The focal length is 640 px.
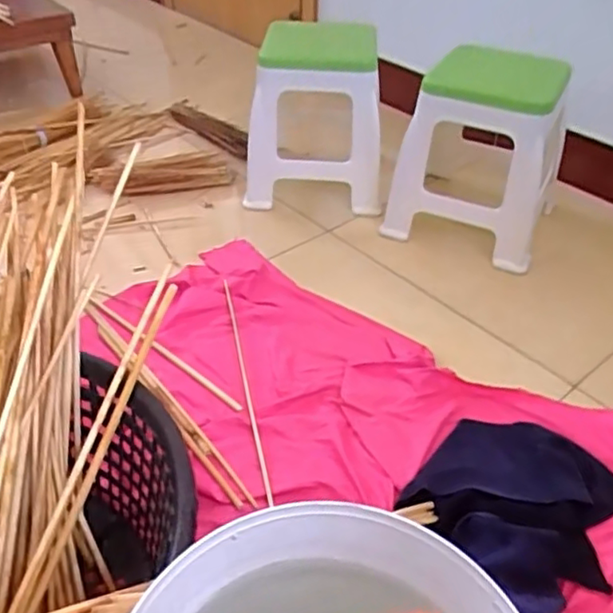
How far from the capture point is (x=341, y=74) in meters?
1.19

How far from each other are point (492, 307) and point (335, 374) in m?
0.37

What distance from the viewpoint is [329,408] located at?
3.192 feet

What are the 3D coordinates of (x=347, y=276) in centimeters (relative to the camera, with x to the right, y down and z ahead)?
(8.3, -6.1, 128.8)

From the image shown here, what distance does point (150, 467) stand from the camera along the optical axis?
72.2 centimetres

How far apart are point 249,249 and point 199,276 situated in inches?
5.31

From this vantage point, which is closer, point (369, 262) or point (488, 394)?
point (488, 394)

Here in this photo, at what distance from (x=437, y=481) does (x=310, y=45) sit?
0.83m

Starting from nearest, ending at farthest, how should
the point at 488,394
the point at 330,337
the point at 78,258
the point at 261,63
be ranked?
the point at 78,258, the point at 488,394, the point at 330,337, the point at 261,63

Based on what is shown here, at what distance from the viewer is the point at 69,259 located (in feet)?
2.46

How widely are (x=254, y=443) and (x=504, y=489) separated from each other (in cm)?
35.6

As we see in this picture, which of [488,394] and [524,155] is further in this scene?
[524,155]

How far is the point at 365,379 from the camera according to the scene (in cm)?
101.9

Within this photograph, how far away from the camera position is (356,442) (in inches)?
36.29

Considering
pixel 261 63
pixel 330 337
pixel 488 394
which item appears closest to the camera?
pixel 488 394

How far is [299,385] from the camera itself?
1.01m

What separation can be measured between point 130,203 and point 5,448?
2.996ft

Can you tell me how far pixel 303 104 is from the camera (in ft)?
4.22

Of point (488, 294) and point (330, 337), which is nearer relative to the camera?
point (330, 337)

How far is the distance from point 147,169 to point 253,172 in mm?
267

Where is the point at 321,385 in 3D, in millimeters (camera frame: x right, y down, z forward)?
(24, 126, 1016)

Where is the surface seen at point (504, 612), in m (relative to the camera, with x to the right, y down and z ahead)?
(0.138, 0.214, 0.444)

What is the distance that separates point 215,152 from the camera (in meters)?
1.56
